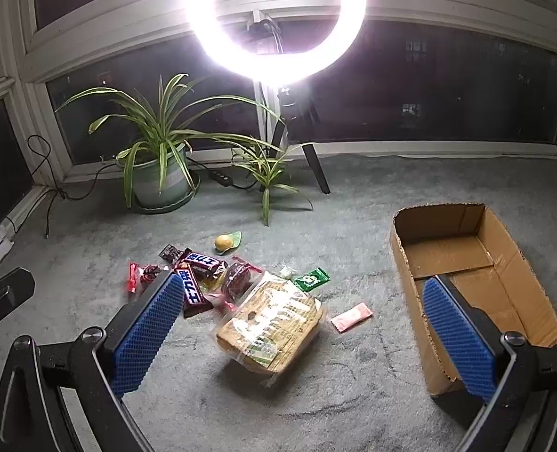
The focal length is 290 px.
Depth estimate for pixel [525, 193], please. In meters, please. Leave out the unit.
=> 0.461
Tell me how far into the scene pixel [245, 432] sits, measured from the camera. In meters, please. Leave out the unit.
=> 0.250
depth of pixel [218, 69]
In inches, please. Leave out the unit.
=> 21.5
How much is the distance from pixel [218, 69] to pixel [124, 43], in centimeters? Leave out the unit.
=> 23.4
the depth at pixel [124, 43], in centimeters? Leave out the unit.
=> 47.8
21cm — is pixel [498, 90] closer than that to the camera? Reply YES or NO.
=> NO
